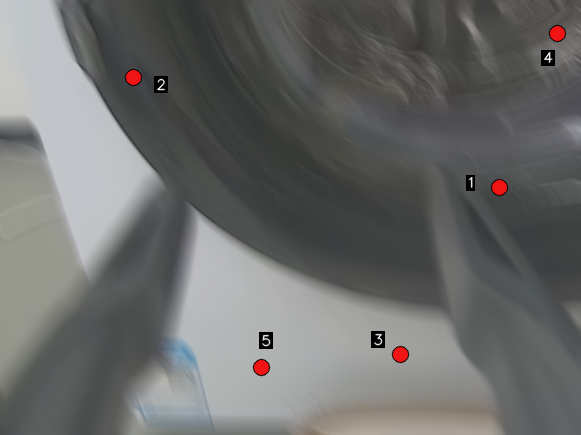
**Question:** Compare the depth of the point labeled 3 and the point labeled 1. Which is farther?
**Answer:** Out of the point labeled 3 and the point labeled 1, the one further from the camera is the point labeled 3.

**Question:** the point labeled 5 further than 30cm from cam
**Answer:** Yes.

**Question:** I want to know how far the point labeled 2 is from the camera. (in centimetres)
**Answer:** The point labeled 2 is at a depth of 35cm.

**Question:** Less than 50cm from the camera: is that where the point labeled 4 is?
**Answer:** Yes.

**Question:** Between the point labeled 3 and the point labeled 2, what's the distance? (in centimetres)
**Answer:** The point labeled 2 lies at a distance from the point labeled 3 of about 32cm.

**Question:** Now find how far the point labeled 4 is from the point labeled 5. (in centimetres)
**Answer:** The vector from the point labeled 5 to the point labeled 4 has a length of 37cm.

